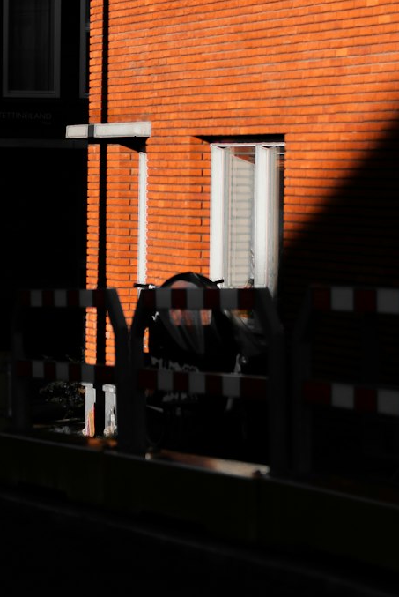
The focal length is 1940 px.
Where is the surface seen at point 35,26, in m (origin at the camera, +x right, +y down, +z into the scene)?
(-2.23, -3.70, 26.23)

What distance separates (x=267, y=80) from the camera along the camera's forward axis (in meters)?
15.0

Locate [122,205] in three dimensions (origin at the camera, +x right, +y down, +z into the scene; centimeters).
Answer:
(-71, -86, 1785)

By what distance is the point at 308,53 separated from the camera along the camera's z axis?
47.2 feet

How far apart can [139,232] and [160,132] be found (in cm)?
121

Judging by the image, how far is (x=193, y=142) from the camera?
53.4 ft

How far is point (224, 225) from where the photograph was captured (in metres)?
16.3

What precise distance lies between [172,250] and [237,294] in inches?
253

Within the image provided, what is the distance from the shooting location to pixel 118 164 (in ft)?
58.5

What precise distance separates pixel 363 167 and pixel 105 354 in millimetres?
4604

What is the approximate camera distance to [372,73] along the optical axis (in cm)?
1349

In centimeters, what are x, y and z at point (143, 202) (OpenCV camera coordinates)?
(-51, -87, 1766)

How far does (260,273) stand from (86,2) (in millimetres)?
11077

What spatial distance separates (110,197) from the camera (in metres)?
18.0

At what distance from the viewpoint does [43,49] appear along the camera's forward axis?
86.4ft

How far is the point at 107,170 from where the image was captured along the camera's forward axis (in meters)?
18.0
